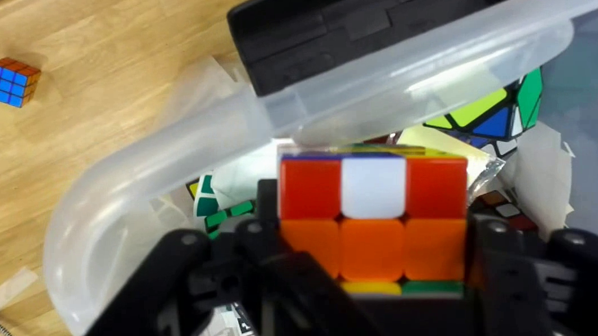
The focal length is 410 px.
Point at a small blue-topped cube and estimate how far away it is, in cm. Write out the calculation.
Location: (12, 77)
Edges: (4, 103), (17, 61)
Apparent size = √((17 - 4)² + (103 - 61)²) = 44 px
Real size ≈ 3.6 cm
Distance = focal length · real size / apparent size = 410 · 3.6 / 44 = 33.5 cm
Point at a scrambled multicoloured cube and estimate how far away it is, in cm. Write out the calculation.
Location: (371, 198)
Edges: (280, 219), (466, 219)
Apparent size = 466 - 280 = 186 px
Real size ≈ 5.8 cm
Distance = focal length · real size / apparent size = 410 · 5.8 / 186 = 12.8 cm
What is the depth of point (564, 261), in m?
0.114
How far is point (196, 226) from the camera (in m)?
0.291
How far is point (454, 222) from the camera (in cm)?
13.0
